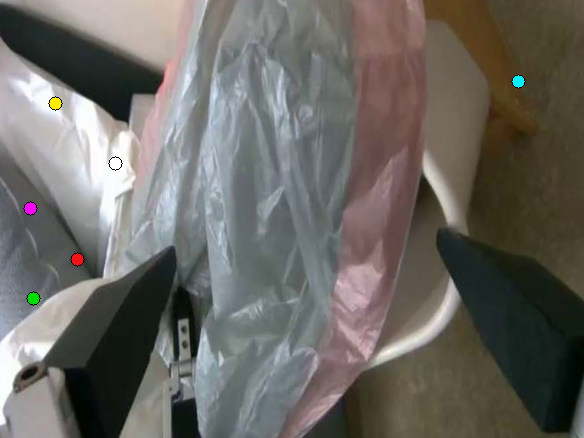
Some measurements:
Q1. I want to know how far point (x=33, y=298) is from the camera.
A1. 55.5 centimeters

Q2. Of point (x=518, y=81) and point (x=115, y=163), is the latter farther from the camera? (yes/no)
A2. Yes

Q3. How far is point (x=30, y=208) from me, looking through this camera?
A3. 59.7 centimeters

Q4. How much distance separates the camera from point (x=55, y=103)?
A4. 62.7 centimeters

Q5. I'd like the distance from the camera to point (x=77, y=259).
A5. 63.9 centimeters

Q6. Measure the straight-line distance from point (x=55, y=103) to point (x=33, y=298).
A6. 28.9 centimeters

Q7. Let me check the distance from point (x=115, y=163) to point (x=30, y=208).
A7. 16.5 centimeters

